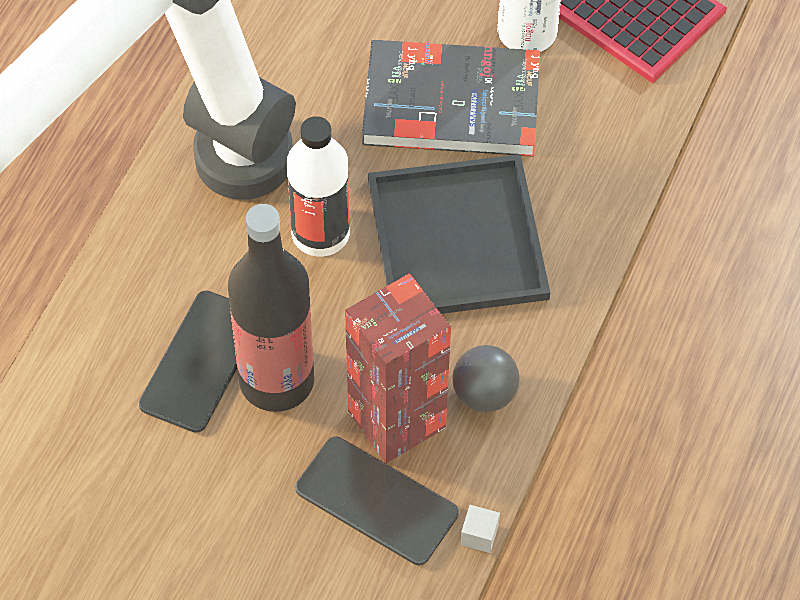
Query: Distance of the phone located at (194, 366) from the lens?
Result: Maybe 2.25 m.
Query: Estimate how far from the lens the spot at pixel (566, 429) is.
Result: It's 2.96 m away.
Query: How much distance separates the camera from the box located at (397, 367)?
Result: Approximately 2.05 m.
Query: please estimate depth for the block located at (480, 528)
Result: About 2.14 m.
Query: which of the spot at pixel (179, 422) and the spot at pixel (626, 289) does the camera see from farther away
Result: The spot at pixel (626, 289) is the more distant one.
